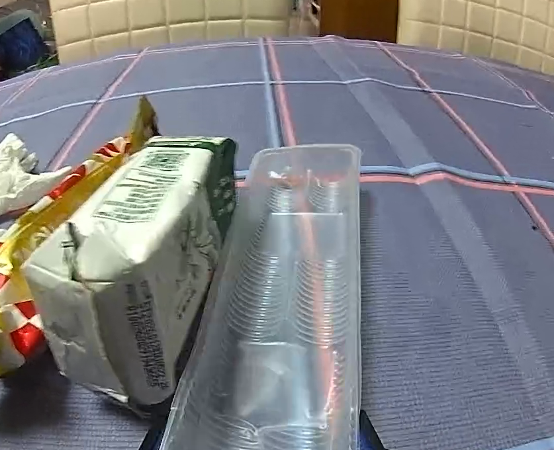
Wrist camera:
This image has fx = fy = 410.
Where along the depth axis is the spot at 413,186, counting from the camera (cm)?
Somewhere near 23 cm.
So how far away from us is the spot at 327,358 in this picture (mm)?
That's 134 mm.
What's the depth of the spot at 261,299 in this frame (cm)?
Estimated at 15 cm.
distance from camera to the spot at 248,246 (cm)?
It's roughly 18 cm from the lens.
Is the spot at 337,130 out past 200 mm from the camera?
Yes
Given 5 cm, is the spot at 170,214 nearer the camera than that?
No
